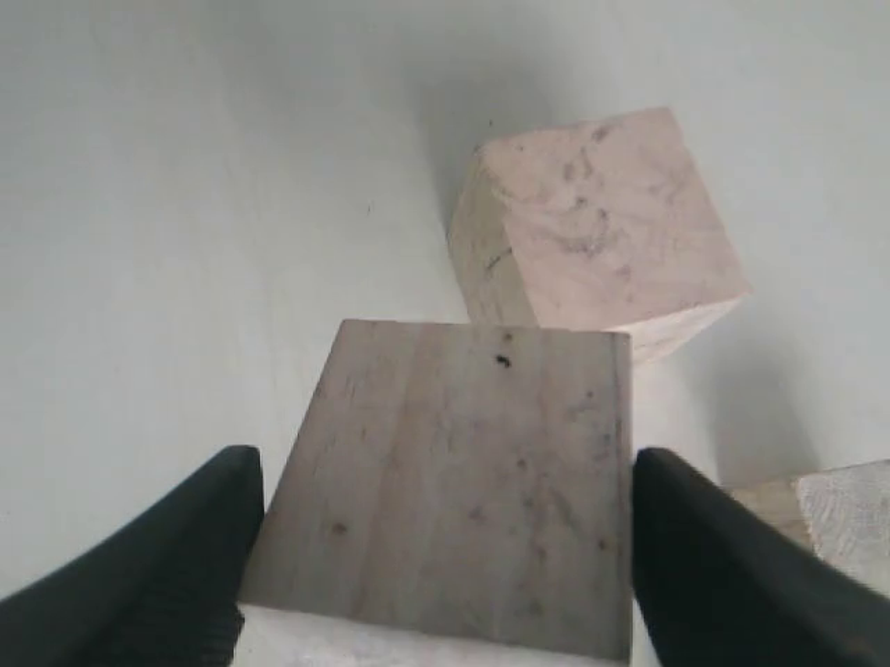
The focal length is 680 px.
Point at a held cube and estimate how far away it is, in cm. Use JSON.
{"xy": [459, 487], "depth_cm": 11.9}
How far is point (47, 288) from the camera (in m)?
0.295
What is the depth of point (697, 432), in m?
0.305
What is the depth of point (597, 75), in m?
0.366
